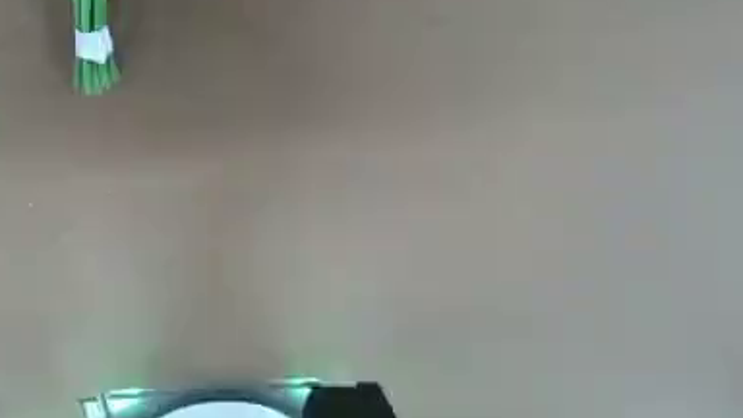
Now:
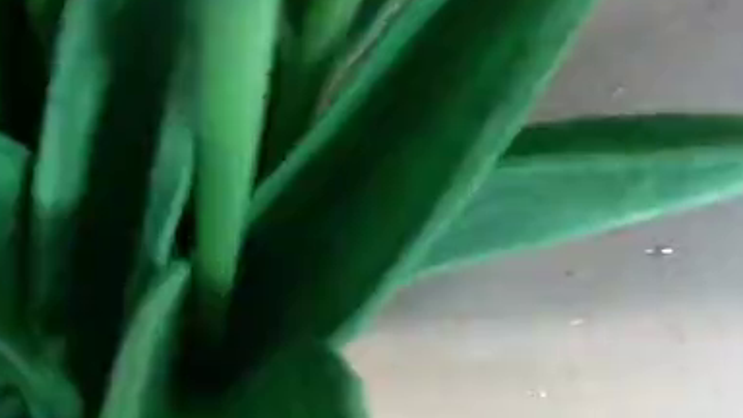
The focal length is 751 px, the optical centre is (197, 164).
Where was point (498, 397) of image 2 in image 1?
out of view
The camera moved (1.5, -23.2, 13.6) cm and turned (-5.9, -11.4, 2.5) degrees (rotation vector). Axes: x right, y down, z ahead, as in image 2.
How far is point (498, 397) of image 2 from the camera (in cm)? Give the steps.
Match in image 1: out of view, so can't triangulate
Depth by eye ≈ 18.4 cm
